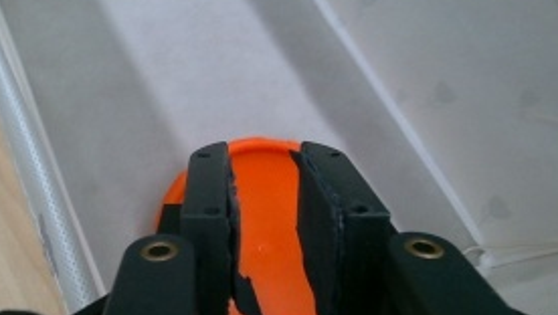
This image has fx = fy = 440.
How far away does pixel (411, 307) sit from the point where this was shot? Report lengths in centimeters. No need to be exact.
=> 7 cm
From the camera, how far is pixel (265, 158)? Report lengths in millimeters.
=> 338 mm
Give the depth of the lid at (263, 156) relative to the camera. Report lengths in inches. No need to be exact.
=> 13 in
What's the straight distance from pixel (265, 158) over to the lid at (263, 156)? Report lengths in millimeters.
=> 2 mm
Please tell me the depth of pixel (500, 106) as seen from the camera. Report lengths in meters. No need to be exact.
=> 0.31 m
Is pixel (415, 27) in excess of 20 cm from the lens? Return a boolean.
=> true
